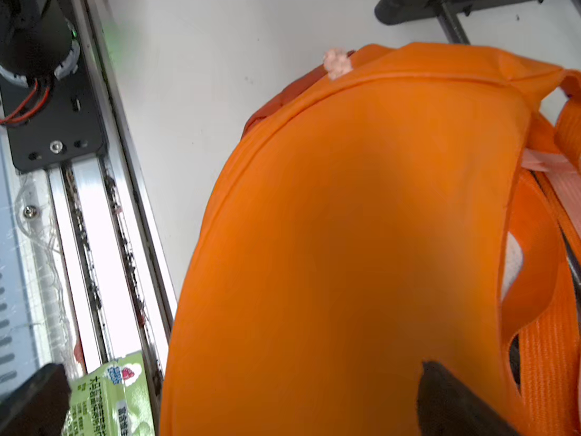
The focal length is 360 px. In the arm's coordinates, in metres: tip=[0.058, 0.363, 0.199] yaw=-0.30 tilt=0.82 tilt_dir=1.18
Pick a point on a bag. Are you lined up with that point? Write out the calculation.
Bag: pixel (404, 198)
Where the gripper would land if it went straight down: (225, 351)
Gap right in the image ≈ 0.096 m
Gap up in the image ≈ 0.074 m
Image right, in the arm's axes = (cos(yaw), sin(yaw)) = (cos(-0.30), sin(-0.30)) = (0.955, -0.296)
Image up, in the arm's axes = (-sin(yaw), cos(yaw)) = (0.296, 0.955)
Move = gap right × image right + gap up × image up = 0.096 × (0.955, -0.296) + 0.074 × (0.296, 0.955) = (0.114, 0.042) m
Goal = tip + move = (0.058, 0.363) + (0.114, 0.042) = (0.172, 0.405) m
Length of the move = √(0.114² + 0.042²) = 0.121 m
Lined up (within 0.02 m)? 0.121 ≥ 0.02, so no
